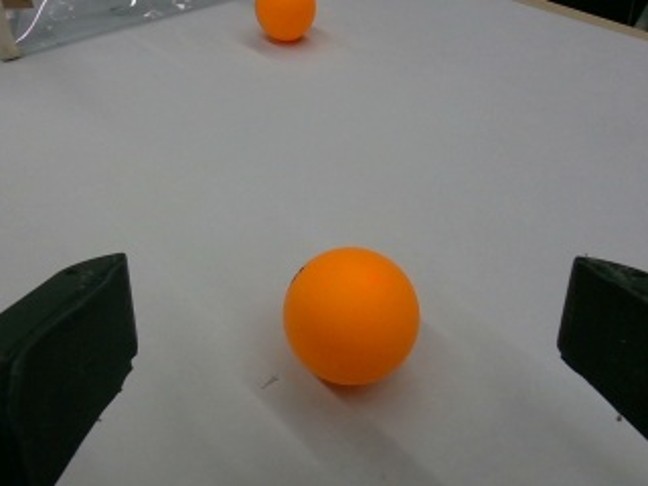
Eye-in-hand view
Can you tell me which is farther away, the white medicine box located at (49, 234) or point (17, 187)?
not visible
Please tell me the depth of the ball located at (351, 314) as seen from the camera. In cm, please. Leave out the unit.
11.4
